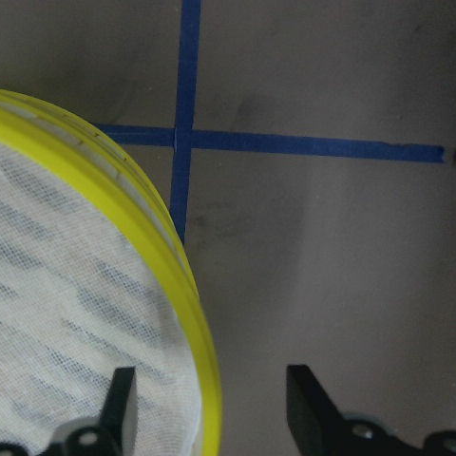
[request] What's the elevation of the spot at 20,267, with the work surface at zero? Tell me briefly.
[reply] It's 0.086 metres up.
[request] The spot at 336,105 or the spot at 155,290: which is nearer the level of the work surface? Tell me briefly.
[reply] The spot at 336,105 is lower.
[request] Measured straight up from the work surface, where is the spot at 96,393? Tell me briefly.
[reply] It's 0.087 metres up.
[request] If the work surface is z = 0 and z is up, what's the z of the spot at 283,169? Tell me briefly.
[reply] It's 0.000 metres up.
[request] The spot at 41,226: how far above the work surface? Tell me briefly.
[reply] It's 0.087 metres up.
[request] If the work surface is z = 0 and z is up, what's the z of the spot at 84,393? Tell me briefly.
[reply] It's 0.087 metres up.
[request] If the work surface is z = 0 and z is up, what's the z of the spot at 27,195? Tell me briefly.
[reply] It's 0.088 metres up.
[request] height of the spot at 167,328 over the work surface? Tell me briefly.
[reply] Its height is 0.089 metres.
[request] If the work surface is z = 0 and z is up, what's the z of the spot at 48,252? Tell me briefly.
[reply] It's 0.087 metres up.
